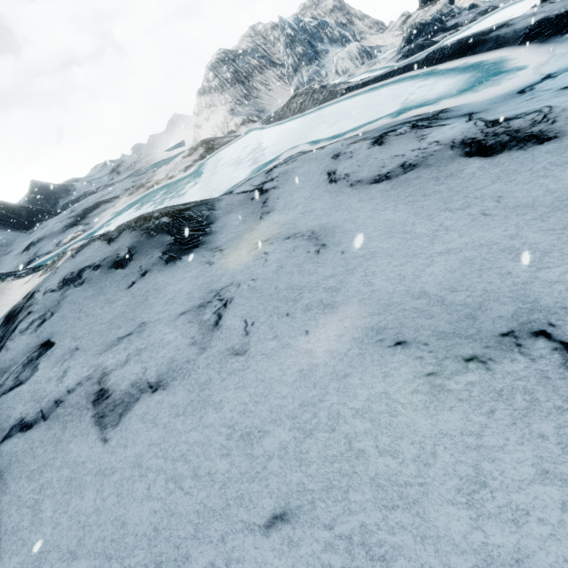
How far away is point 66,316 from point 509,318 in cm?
612

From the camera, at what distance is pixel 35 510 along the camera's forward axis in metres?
2.40

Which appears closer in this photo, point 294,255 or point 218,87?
point 294,255

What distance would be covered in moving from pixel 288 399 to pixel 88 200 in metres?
27.6

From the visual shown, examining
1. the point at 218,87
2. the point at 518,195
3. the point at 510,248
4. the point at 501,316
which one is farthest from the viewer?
the point at 218,87

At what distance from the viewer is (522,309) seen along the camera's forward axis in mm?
2018

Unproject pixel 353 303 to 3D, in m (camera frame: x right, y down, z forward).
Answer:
(0.67, 0.18, 2.72)

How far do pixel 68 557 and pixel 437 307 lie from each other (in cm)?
325

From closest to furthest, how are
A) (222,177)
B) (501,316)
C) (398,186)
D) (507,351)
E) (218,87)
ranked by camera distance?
(507,351) < (501,316) < (398,186) < (222,177) < (218,87)

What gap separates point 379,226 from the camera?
357 cm

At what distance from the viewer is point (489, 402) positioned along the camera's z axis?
1625mm

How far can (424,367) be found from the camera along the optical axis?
6.35ft

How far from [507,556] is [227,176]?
1249 centimetres

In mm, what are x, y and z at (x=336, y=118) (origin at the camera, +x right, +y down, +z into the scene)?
(2151, -6743, 11570)

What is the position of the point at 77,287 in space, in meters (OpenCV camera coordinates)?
(-4.05, 0.08, 5.57)

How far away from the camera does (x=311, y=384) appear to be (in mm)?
2191

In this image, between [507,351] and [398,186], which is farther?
[398,186]

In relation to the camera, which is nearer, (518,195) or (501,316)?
(501,316)

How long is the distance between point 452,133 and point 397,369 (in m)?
4.03

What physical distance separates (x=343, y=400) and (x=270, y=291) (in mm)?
1626

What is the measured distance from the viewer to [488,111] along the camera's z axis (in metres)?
4.56

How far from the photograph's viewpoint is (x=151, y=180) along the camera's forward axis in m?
16.8

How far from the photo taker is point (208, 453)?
2.12 m
